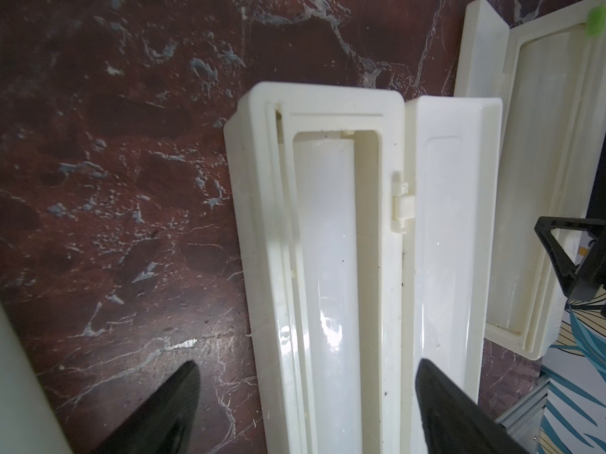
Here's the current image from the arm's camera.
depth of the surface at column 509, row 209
0.298 m
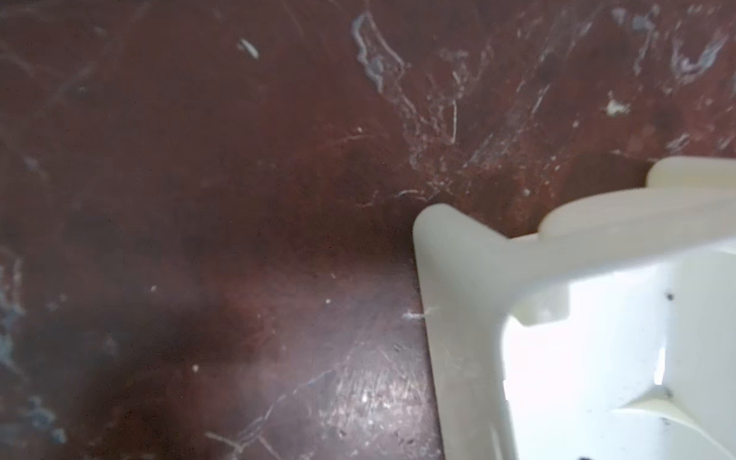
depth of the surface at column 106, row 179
0.106 m
